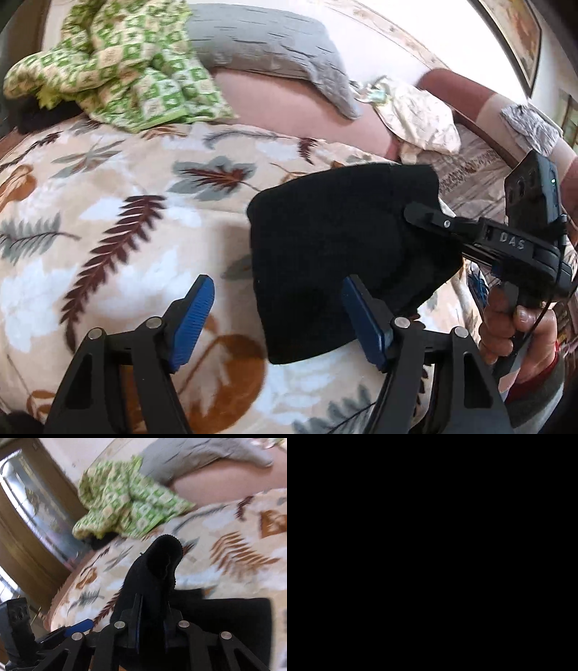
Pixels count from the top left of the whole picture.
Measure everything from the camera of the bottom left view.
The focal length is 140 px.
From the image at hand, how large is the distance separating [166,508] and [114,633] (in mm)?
525

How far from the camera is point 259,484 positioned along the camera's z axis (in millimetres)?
334

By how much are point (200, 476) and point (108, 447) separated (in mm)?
760

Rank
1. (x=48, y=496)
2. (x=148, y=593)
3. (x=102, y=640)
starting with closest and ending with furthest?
1. (x=102, y=640)
2. (x=148, y=593)
3. (x=48, y=496)

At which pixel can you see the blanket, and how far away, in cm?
(260, 545), 22.7 cm

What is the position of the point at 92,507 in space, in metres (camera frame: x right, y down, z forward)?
(-0.295, -0.270, 0.736)

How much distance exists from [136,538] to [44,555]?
850 mm

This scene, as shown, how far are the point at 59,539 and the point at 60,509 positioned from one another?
0.278 metres

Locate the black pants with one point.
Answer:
[160, 563]

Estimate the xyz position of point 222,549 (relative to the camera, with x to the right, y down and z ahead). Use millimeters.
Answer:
(185, -14, 291)

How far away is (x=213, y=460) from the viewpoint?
39.7 centimetres

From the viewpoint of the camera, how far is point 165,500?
522 millimetres

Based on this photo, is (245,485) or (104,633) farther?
(245,485)

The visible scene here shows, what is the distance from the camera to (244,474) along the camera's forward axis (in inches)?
13.91

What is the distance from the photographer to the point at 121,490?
21.74 inches

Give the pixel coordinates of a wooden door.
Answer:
[14,523]

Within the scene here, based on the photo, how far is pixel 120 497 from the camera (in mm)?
546

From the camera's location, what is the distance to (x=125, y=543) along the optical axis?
0.632m

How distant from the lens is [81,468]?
1.042 m

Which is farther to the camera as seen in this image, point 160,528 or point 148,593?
point 160,528
